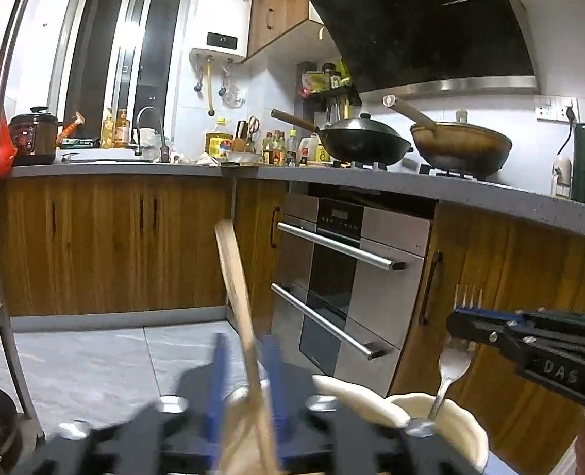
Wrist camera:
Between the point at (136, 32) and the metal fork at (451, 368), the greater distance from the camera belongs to the point at (136, 32).
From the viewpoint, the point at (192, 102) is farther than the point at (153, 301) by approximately 0.4 metres.
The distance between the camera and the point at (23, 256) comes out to 1.0 metres.
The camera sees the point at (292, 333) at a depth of 1.0 metres.
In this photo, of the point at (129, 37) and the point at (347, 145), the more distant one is the point at (129, 37).
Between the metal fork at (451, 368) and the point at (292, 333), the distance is 0.9 metres.
